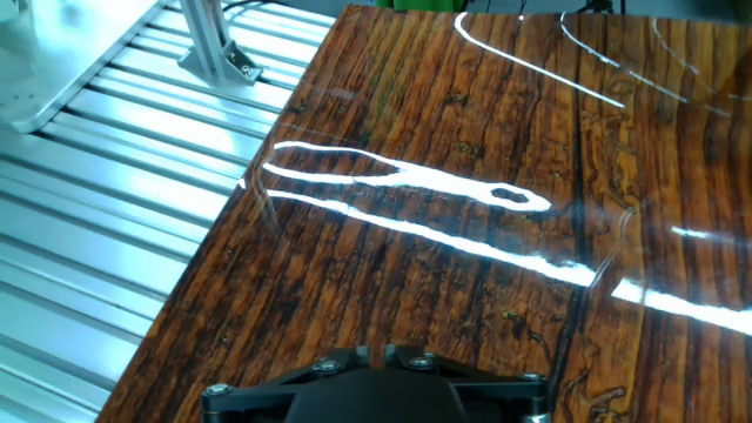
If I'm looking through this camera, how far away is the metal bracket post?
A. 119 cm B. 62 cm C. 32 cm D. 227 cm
B
